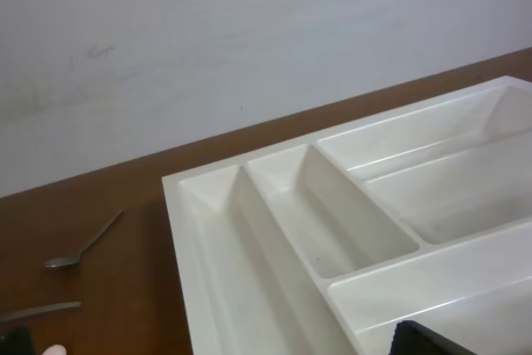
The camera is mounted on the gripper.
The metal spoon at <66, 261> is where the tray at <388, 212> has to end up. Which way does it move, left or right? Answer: Left
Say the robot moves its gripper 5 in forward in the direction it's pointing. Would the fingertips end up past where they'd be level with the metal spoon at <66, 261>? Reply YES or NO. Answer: NO
